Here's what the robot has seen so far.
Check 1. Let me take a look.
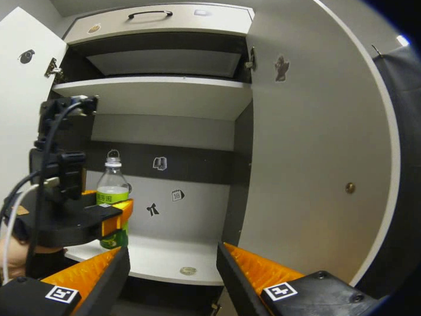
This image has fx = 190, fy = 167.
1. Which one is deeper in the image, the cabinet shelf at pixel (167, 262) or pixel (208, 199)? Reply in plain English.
Pixel (208, 199), I'd say.
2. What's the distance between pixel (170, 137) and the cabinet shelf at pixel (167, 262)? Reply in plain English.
About 415 millimeters.
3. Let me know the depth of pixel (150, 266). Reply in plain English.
Pixel (150, 266) sits about 348 millimeters away.
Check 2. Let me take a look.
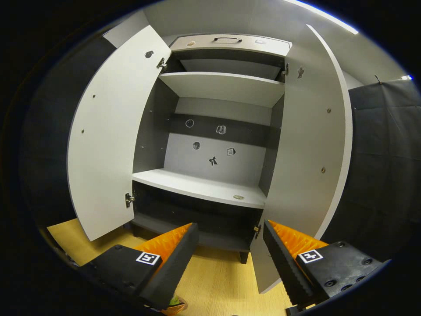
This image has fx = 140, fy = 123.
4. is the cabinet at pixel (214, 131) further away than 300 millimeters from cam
Yep
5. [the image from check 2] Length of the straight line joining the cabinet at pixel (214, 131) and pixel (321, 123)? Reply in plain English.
About 539 millimeters, straight-line.
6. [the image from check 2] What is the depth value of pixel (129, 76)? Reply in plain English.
Depth: 300 millimeters.
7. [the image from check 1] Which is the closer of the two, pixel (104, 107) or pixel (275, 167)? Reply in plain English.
Pixel (275, 167), by the look of it.
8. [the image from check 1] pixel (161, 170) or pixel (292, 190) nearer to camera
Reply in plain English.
Pretty sure it's pixel (292, 190).
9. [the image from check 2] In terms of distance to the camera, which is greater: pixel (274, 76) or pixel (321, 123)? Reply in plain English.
I'd go with pixel (274, 76).
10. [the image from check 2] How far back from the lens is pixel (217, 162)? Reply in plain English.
681 millimeters from the camera.
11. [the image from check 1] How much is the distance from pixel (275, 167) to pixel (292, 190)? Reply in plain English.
59 millimeters
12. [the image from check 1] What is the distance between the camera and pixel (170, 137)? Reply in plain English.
That's 589 millimeters.
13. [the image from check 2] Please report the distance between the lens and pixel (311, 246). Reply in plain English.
66 millimeters, roughly.
